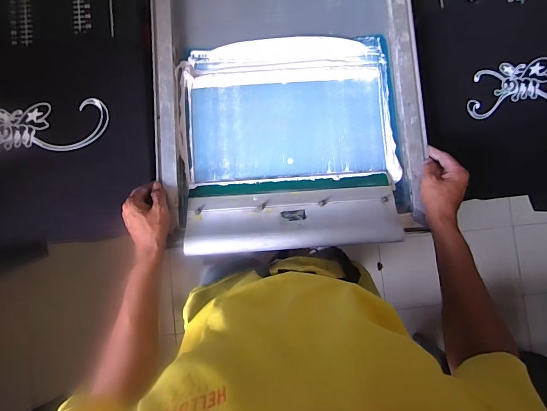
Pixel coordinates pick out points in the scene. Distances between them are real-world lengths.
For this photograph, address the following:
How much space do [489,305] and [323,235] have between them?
0.810 feet

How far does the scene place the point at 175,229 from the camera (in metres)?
0.550

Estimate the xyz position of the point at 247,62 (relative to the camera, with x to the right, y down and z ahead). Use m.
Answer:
(-0.049, -0.263, 0.603)

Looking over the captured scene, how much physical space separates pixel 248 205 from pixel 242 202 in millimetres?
11

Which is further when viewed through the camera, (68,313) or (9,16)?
(68,313)

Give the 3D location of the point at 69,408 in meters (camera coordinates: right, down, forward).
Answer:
(-0.222, 0.221, 0.367)

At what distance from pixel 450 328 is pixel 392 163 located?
0.278 m

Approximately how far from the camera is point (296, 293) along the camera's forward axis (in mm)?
398

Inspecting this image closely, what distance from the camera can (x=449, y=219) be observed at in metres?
0.497

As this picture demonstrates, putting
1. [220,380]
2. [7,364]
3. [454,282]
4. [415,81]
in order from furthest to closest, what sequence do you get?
1. [7,364]
2. [415,81]
3. [454,282]
4. [220,380]

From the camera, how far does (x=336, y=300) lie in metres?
0.376

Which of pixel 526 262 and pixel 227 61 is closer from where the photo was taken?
pixel 227 61

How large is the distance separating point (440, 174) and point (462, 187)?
0.158 feet

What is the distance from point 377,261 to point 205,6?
1.104 meters

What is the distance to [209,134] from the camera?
59.3cm

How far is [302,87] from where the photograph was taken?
0.597 metres

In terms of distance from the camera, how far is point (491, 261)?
1.406 metres

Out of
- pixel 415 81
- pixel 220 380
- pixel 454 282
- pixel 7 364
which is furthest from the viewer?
pixel 7 364

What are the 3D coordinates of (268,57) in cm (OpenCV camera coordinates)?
(-0.9, -27.3, 60.4)

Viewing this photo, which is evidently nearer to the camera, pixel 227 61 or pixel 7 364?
pixel 227 61

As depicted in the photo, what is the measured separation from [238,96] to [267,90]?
53mm

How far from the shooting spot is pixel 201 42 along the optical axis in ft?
2.007

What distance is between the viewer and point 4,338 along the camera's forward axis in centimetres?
131.0
